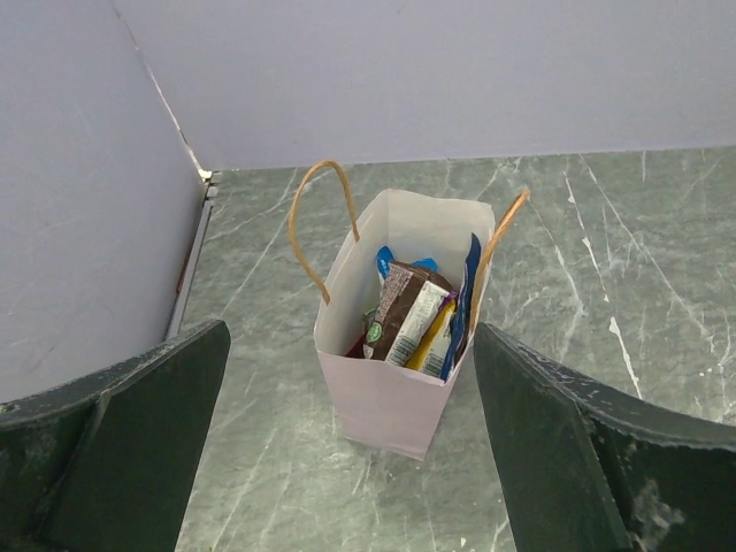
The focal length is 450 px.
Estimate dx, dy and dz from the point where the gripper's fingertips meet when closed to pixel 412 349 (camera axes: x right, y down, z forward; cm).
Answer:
(3.4, 3.5, 19.8)

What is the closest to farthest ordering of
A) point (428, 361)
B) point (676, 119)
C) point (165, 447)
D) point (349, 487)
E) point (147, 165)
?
point (165, 447), point (428, 361), point (349, 487), point (147, 165), point (676, 119)

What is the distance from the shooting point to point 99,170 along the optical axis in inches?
17.74

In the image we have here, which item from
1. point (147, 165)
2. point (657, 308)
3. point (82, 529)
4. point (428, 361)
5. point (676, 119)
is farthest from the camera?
point (676, 119)

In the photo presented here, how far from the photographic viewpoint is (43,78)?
0.382 metres

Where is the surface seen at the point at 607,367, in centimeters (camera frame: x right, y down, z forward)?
(25.4, 9.3, 47.2)

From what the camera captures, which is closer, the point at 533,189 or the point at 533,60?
the point at 533,60

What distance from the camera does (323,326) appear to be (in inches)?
12.04

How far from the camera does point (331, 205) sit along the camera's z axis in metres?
0.632

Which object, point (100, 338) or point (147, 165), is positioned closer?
point (100, 338)

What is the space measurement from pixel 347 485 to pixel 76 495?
0.389 m

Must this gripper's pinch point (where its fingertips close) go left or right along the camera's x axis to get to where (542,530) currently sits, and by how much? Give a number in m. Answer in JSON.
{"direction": "right", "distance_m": 0.035}

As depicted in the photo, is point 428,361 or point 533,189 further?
point 533,189

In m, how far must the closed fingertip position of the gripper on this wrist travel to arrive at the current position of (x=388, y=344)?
0.198

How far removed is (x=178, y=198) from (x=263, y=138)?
147mm

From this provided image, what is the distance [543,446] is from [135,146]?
55.6cm

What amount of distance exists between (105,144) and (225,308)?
220 mm

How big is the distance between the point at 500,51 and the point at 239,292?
0.433 metres

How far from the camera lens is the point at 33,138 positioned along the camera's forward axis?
36.8cm

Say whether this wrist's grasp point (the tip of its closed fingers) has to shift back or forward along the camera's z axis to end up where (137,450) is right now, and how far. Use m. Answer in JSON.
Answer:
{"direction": "back", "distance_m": 0.057}

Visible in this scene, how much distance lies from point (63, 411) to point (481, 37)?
577 millimetres

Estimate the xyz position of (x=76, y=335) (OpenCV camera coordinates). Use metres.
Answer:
(-0.265, 0.051, 0.407)

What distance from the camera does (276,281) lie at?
565 millimetres

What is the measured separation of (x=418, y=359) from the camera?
13.90 inches

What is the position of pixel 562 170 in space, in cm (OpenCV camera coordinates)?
(27.9, -15.4, 63.7)

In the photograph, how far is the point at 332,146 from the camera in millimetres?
661

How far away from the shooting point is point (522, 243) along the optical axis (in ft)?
1.871
